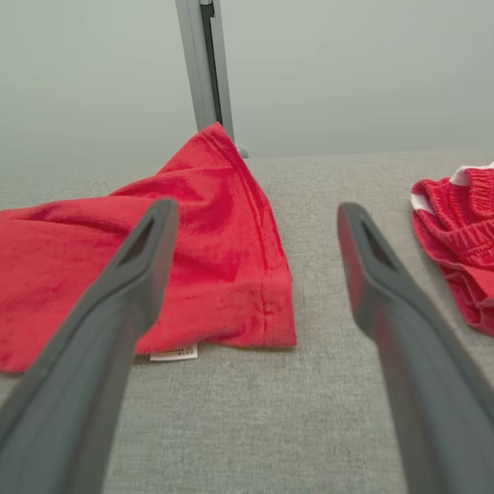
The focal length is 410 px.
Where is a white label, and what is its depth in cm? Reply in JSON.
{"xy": [187, 351], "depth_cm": 22.1}
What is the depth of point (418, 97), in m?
0.672
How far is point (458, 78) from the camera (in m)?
0.650
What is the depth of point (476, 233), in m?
0.224
